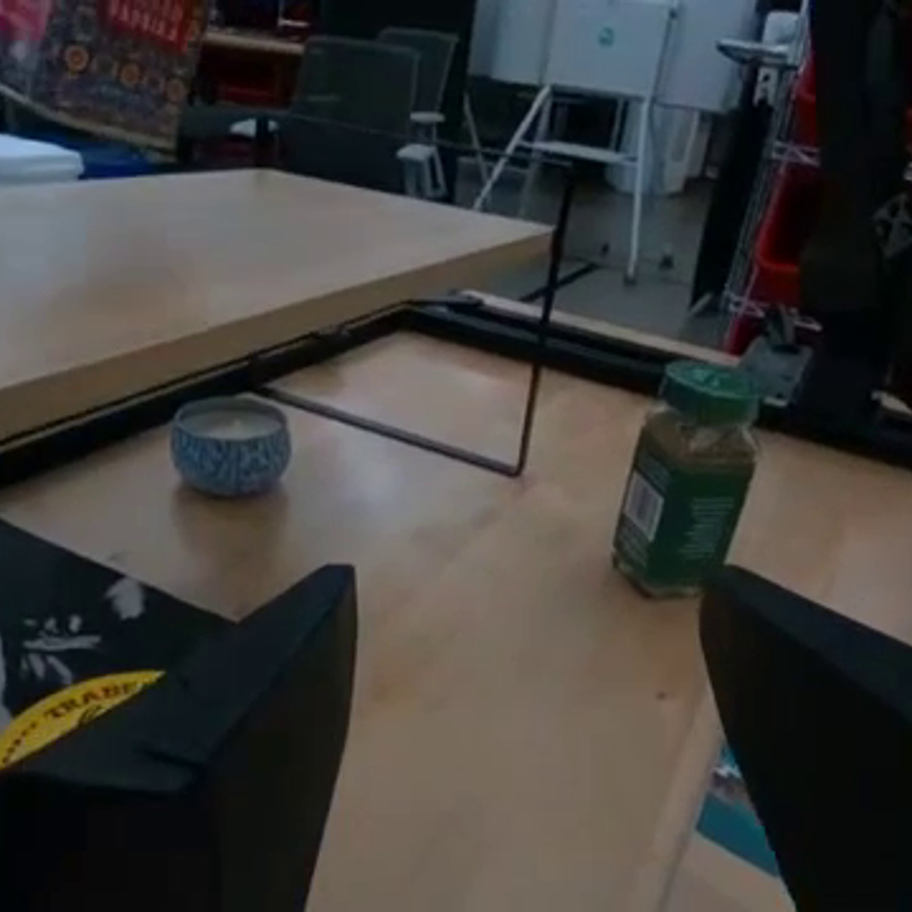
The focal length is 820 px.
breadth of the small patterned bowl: 6.1 cm.
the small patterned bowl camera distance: 42.7 cm.
